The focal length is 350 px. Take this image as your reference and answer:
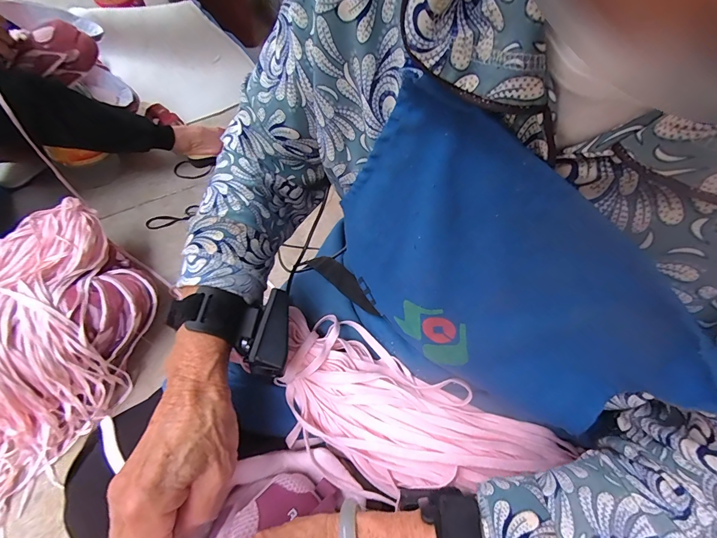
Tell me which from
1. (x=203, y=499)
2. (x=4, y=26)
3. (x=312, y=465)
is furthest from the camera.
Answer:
(x=4, y=26)

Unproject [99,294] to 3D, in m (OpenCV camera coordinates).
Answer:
(-0.497, 0.049, 0.670)

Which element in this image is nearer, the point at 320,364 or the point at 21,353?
the point at 320,364

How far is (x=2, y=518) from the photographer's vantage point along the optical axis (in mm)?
611

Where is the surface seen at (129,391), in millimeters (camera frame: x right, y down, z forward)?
(-482, 257, 735)

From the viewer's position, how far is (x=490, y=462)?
278 millimetres

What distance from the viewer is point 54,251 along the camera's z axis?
713mm

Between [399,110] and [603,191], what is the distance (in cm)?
11.2

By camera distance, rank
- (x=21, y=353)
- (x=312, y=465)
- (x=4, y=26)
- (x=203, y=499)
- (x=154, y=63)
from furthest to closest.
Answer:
(x=154, y=63)
(x=4, y=26)
(x=21, y=353)
(x=312, y=465)
(x=203, y=499)

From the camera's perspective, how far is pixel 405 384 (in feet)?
1.067

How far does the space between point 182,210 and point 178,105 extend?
0.633 meters

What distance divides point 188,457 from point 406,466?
17.1cm

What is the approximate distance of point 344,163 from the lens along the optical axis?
266 millimetres

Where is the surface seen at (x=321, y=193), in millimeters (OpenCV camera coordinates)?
(-39, -80, 369)

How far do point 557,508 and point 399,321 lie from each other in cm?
15.6

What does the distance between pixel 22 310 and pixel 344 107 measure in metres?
0.685

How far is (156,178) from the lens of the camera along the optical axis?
108.4cm

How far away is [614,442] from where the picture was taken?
0.238 metres

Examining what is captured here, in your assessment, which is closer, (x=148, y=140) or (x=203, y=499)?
(x=203, y=499)

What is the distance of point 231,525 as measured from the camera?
26.0 centimetres

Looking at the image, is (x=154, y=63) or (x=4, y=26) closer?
(x=4, y=26)

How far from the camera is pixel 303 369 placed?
31.2cm

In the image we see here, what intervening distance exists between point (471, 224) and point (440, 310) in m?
0.074
